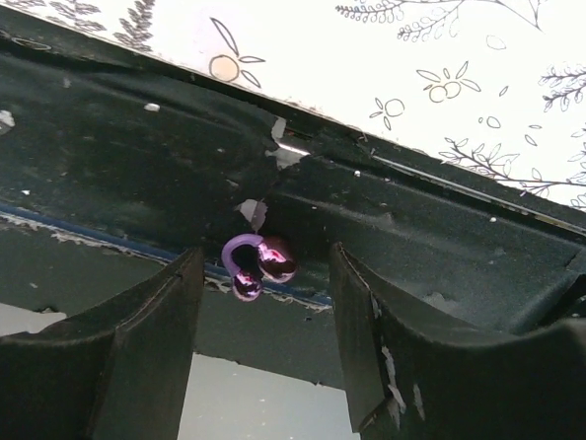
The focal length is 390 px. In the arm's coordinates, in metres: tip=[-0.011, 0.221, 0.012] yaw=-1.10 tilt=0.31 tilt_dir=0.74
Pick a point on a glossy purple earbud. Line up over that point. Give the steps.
Glossy purple earbud: pixel (275, 261)
Where the gripper would land: (267, 257)
Offset right in the image ≈ 0.004 m
Offset up in the image ≈ 0.003 m
Image right, in the arm's axes = (cos(yaw), sin(yaw)) = (cos(-1.10), sin(-1.10)) = (0.454, -0.891)
Image up, in the arm's axes = (-sin(yaw), cos(yaw)) = (0.891, 0.454)
Move = offset right × image right + offset up × image up = 0.004 × (0.454, -0.891) + 0.003 × (0.891, 0.454) = (0.004, -0.002) m
Goal = tip + move = (-0.011, 0.221) + (0.004, -0.002) = (-0.007, 0.219) m
Length of the move = √(0.004² + (-0.002)²) = 0.004 m
Lined up already (within 0.02 m)? 0.004 < 0.02, so yes
